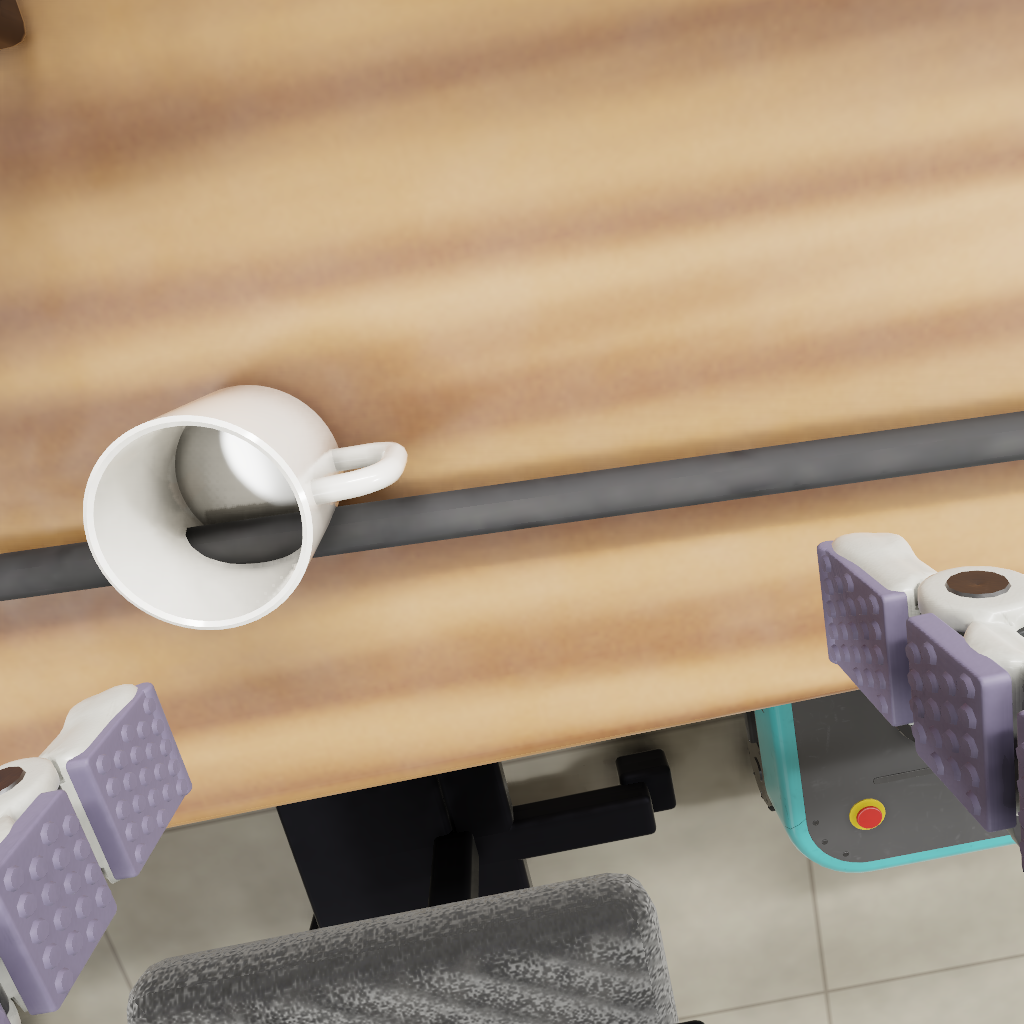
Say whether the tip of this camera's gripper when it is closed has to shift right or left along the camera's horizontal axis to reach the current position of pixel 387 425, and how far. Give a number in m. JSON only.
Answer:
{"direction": "left", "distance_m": 0.058}

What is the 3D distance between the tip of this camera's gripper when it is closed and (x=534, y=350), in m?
0.277

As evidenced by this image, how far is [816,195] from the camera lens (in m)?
0.385

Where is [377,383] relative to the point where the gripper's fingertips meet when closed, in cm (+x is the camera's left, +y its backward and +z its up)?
(6.2, -25.9, 9.0)

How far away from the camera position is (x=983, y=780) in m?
0.100

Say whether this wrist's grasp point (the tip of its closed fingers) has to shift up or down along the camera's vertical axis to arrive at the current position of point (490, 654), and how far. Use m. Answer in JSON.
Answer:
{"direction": "down", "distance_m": 0.050}

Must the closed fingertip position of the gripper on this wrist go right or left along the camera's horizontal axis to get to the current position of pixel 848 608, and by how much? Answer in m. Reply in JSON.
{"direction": "right", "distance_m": 0.056}

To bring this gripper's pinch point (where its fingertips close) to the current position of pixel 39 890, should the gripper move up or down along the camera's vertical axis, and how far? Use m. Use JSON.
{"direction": "down", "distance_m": 0.022}

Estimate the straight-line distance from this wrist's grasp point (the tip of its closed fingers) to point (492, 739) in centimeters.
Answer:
33.6

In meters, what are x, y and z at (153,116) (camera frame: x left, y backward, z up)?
(0.158, -0.368, 0.174)

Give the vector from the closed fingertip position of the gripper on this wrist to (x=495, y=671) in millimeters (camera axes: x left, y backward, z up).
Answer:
(6, -308, -60)

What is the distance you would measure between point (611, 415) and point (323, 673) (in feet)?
0.679

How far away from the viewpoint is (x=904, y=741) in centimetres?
107.1

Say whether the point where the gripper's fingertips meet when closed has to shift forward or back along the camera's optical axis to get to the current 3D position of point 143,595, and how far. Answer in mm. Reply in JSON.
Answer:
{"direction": "forward", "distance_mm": 196}

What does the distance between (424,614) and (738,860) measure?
46.78 inches

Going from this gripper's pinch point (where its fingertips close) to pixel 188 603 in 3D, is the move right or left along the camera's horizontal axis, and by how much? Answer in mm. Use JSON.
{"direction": "left", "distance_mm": 134}

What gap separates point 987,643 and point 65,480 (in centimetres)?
42.3

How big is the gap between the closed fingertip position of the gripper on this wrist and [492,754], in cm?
34.3

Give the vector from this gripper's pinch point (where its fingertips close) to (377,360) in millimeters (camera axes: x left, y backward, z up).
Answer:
(61, -255, 101)

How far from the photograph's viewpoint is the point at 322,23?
35.9 centimetres
